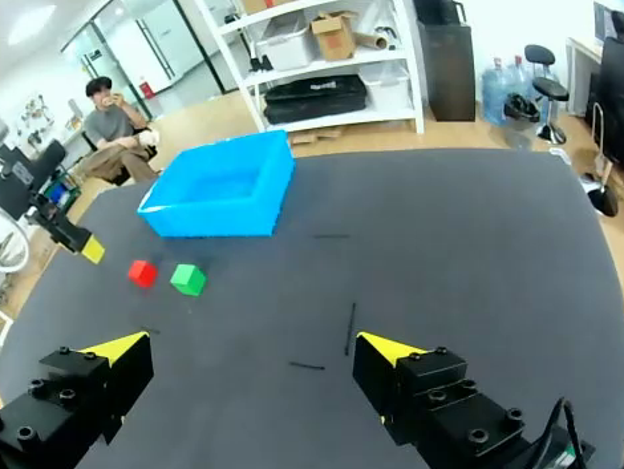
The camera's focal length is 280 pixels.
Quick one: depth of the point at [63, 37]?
roughly 2.10 meters

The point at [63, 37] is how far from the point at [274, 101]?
roughly 3.88 meters

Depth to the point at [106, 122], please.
roughly 1.52 meters

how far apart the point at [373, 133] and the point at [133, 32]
roughly 3.55 meters

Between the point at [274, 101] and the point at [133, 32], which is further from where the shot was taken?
the point at [133, 32]

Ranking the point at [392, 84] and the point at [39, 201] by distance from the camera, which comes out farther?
the point at [392, 84]

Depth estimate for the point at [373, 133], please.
roughly 1.80 meters

